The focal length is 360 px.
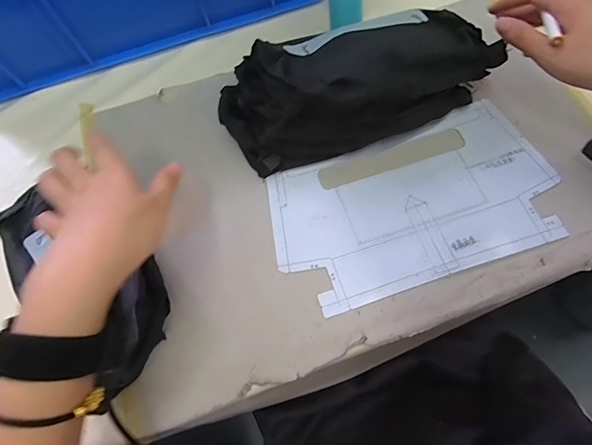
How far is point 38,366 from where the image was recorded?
6.94 inches

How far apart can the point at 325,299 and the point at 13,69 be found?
0.463m

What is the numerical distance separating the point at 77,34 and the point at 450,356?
627 millimetres

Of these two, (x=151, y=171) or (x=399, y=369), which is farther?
(x=399, y=369)

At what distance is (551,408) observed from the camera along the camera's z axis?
0.432 m

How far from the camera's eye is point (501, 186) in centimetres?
37.4

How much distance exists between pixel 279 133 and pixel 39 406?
0.276 metres

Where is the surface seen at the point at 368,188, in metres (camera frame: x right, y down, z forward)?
(0.077, -0.037, 0.381)

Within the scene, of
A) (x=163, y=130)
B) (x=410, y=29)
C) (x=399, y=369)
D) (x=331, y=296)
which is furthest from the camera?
(x=399, y=369)

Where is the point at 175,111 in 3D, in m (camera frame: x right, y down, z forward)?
(-0.147, -0.136, 0.437)

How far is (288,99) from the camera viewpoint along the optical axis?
34.0 centimetres

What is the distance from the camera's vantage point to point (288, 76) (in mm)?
341

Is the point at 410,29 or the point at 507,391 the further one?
the point at 507,391

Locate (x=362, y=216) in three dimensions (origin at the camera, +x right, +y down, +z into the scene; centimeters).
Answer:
(6.8, -0.6, 36.8)

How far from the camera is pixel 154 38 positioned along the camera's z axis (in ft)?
1.532

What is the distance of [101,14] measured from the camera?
1.386 ft

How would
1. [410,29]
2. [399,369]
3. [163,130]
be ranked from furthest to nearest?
[399,369] > [163,130] > [410,29]

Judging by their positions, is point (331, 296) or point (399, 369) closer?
point (331, 296)

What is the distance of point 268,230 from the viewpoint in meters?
0.373

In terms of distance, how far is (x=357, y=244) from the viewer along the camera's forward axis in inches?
14.09

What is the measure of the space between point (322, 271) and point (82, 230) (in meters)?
0.210

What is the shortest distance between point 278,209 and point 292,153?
0.199 feet

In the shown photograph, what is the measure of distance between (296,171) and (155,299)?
0.624 ft
